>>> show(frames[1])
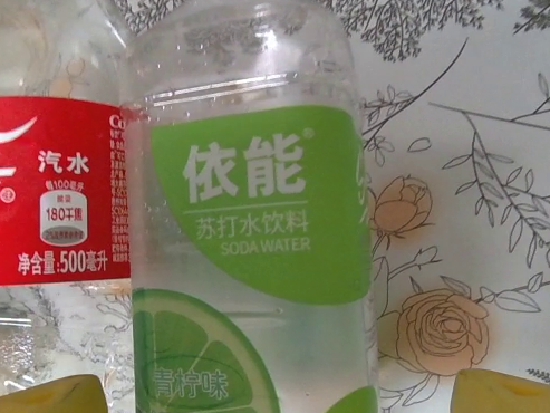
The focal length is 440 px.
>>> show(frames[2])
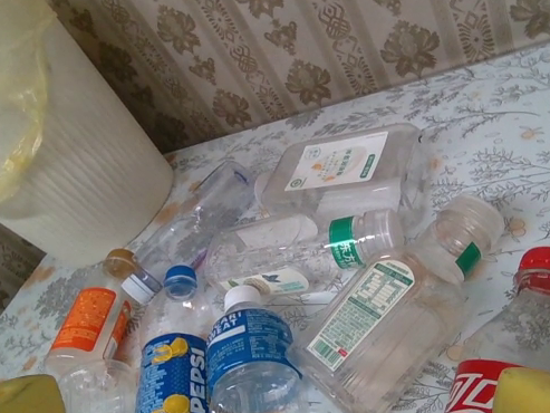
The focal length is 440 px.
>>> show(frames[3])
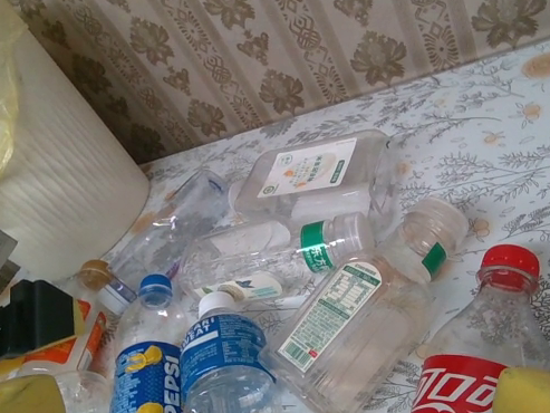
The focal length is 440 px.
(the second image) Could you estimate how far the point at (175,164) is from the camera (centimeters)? 70.2cm
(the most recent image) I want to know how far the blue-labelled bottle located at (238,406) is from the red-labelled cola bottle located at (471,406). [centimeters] 13.2cm
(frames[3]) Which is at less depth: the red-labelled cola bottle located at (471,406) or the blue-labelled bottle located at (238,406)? the red-labelled cola bottle
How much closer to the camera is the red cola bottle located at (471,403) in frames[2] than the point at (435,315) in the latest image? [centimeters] 9.9cm
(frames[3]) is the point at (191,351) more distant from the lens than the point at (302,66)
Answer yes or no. no
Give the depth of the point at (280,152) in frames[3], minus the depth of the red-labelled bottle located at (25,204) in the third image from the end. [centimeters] 33.5cm
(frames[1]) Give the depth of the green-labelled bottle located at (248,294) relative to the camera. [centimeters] 8.7cm
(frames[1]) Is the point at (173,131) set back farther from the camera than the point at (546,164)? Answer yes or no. no
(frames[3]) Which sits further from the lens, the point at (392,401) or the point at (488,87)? the point at (488,87)
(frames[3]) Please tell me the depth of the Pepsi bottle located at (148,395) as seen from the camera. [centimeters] 29.4cm
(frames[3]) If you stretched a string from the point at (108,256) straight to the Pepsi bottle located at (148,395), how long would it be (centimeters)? 32.6cm
